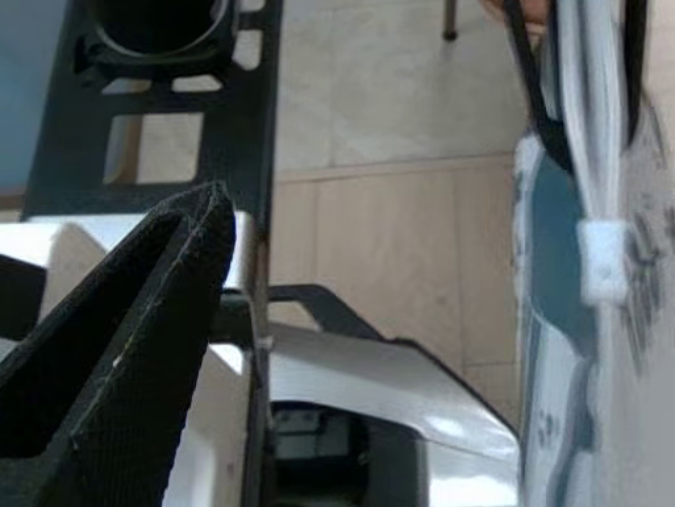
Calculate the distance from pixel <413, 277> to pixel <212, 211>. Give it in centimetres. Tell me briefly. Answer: They're about 110.2 centimeters apart.
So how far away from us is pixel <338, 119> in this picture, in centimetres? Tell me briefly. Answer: About 136.6 centimeters from the camera.
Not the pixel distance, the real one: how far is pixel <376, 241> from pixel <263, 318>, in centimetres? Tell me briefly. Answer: Looks like 70.4 centimeters.
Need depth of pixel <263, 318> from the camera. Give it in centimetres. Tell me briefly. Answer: Maybe 55.6 centimeters.
